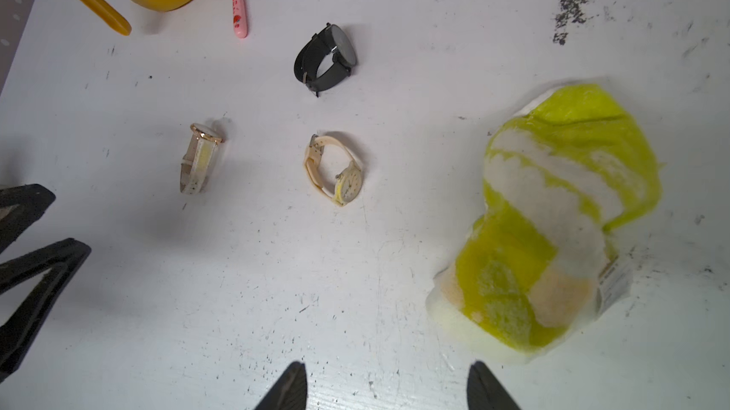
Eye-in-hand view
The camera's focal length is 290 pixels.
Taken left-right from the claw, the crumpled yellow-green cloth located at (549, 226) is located 74 millimeters to the right.
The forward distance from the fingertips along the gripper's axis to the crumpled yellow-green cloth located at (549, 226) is 53 millimeters.
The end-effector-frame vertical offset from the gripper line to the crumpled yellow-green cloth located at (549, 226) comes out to 24 millimeters up.
